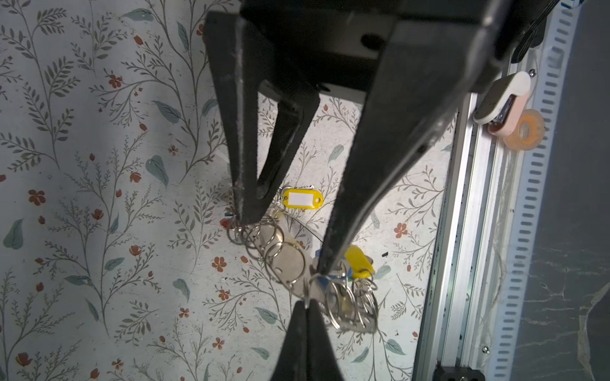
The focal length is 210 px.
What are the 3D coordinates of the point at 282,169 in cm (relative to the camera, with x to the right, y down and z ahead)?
(-1.3, -1.1, 11.8)

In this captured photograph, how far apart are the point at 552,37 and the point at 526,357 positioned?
0.416 metres

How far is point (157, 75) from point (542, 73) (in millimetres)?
478

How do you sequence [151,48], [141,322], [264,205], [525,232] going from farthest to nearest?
[525,232], [141,322], [151,48], [264,205]

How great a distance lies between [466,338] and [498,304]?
0.206 ft

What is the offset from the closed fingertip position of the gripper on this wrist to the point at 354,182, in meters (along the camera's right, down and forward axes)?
(0.016, -0.053, -0.027)

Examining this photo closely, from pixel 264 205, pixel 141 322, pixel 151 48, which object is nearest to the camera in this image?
pixel 264 205

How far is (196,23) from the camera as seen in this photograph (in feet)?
0.768

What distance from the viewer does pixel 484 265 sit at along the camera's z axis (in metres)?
0.294

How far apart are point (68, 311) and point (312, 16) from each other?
36.8 cm

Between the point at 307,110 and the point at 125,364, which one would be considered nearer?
the point at 307,110

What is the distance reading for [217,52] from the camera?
7.9 cm

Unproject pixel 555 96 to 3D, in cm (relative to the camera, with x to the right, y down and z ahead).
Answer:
(33.5, -11.9, 28.6)

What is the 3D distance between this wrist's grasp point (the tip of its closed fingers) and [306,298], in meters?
0.009

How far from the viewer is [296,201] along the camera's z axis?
25.4cm

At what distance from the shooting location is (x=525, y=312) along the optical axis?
0.305 metres

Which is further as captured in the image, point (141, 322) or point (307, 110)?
point (141, 322)

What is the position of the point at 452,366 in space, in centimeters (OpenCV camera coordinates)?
(21.2, 23.8, 30.9)

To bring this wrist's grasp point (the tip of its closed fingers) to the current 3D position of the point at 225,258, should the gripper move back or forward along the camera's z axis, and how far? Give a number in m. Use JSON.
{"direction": "forward", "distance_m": 0.162}

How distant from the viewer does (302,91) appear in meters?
0.113

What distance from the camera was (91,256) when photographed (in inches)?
9.46

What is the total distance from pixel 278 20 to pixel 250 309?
0.277m

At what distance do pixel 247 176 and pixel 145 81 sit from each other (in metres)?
0.229

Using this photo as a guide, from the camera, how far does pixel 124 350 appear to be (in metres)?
0.252

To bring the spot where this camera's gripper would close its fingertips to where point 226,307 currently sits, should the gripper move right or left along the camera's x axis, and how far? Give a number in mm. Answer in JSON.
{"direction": "left", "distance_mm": 96}

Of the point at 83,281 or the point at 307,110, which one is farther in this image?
the point at 83,281

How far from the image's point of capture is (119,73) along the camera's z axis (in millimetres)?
230
